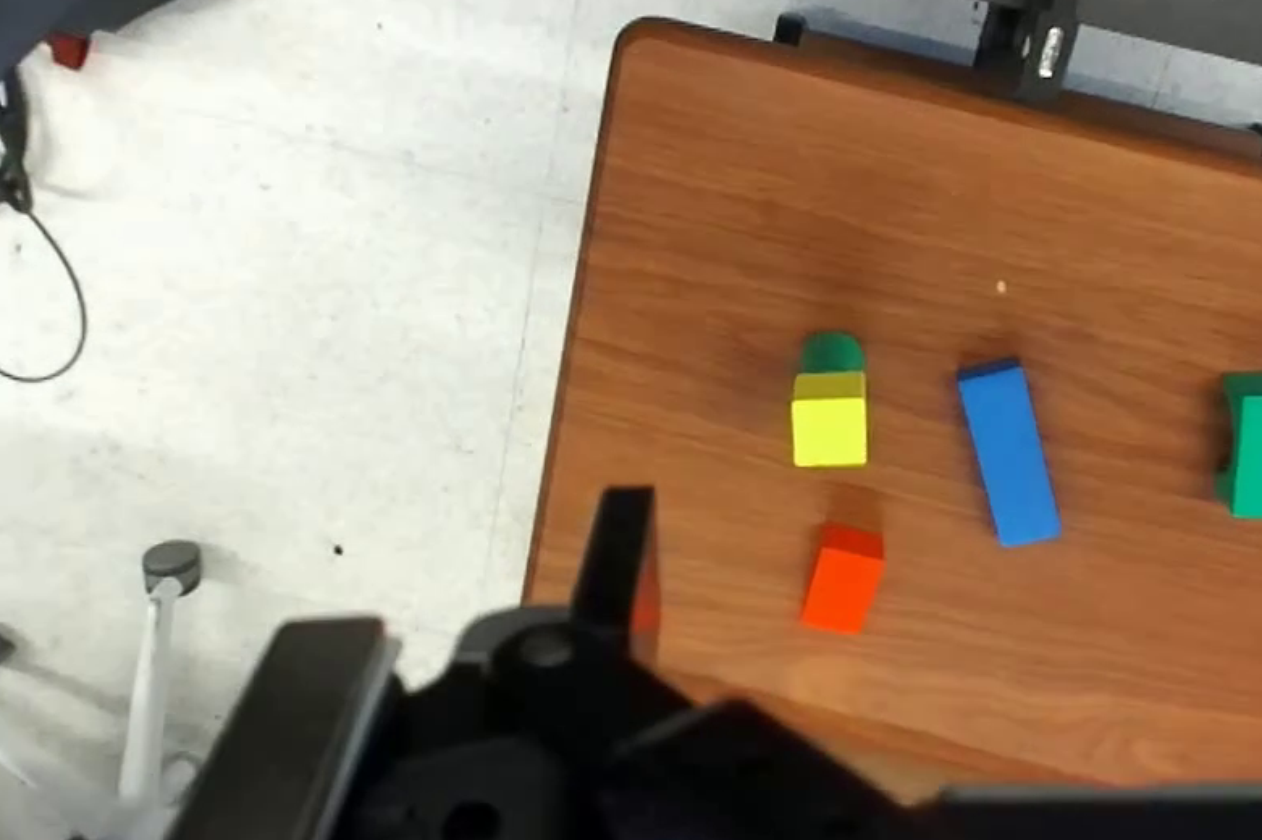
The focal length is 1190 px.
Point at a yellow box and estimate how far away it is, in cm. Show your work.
Pixel: (829, 394)
Edges: (829, 373), (829, 466)
Apparent size = 466 - 373 = 93 px
True size ≈ 3.7 cm
Distance = focal length · true size / apparent size = 1190 · 3.7 / 93 = 47.3 cm
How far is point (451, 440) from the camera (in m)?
1.452
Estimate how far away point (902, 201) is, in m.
0.526
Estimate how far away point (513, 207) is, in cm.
133.4
